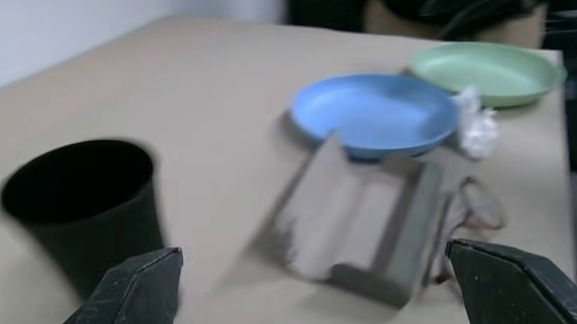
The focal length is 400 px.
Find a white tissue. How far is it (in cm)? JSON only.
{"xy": [477, 136], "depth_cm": 39.7}
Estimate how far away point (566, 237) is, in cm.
29.6
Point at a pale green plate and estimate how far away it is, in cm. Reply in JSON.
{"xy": [511, 75], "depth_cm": 53.7}
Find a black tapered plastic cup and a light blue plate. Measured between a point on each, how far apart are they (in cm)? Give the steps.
Black tapered plastic cup: pixel (81, 231), depth ≈ 18.4 cm
Light blue plate: pixel (383, 115), depth ≈ 46.6 cm
Difference across the image ≈ 25.1 cm
Depth difference = 46.6 − 18.4 = 28.2 cm
Total distance = √(difference across the image² + depth difference²) = √(25.1² + 28.2²) = 37.8 cm
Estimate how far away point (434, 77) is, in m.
0.541
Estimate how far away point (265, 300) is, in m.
0.270
